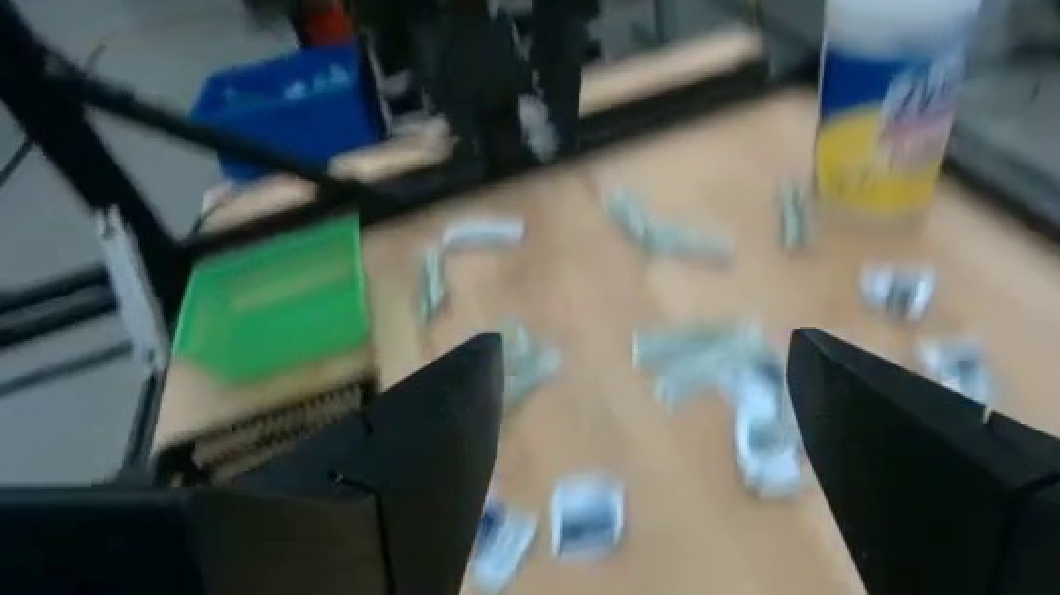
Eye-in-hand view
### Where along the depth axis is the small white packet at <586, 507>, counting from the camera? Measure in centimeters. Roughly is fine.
Depth: 40 cm.

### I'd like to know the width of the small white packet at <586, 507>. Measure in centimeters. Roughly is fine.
roughly 5 cm

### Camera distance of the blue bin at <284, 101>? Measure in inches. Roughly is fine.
It's 80 in away.

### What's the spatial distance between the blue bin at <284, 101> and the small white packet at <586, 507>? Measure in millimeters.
My estimate is 1999 mm.

